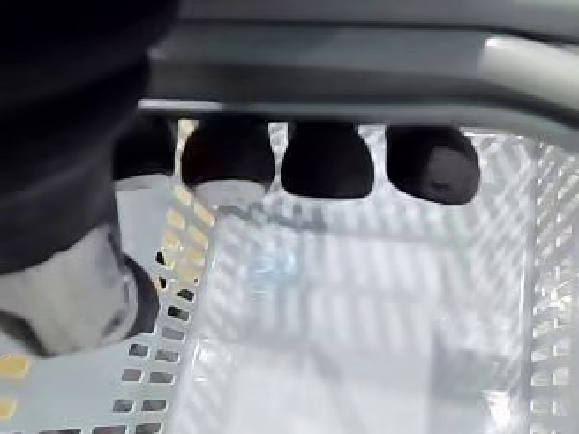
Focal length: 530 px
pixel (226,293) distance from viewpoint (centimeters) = 37
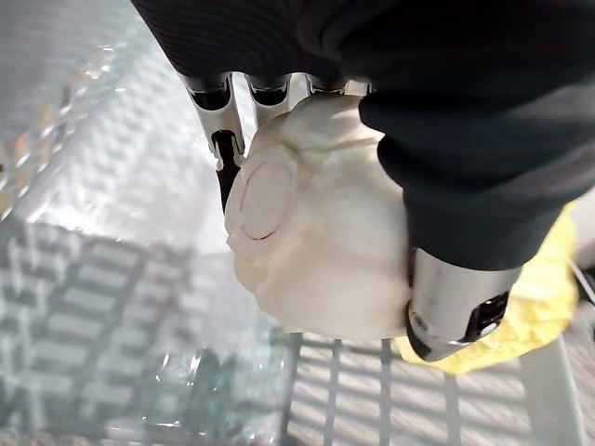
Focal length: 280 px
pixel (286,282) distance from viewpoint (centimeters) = 9
